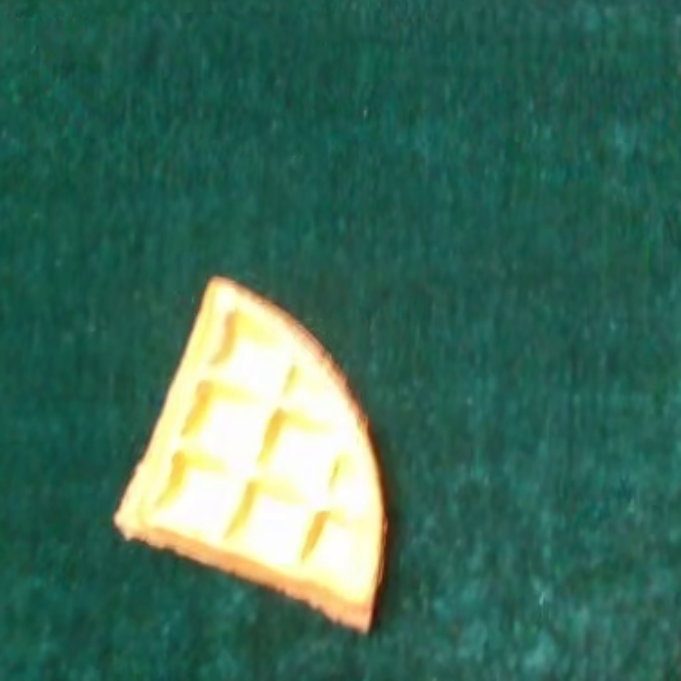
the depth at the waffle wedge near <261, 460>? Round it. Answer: 33cm
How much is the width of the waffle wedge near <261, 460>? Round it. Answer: 7cm
